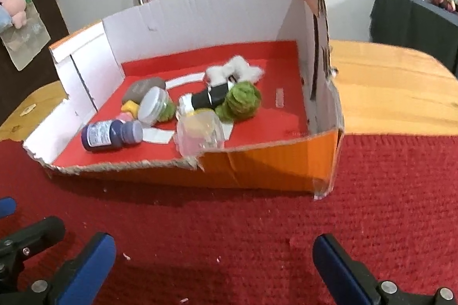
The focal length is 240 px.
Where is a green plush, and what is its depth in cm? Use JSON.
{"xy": [243, 99], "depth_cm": 18.5}
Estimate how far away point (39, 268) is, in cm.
14.8
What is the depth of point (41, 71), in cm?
108.0
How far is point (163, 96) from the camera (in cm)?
22.2
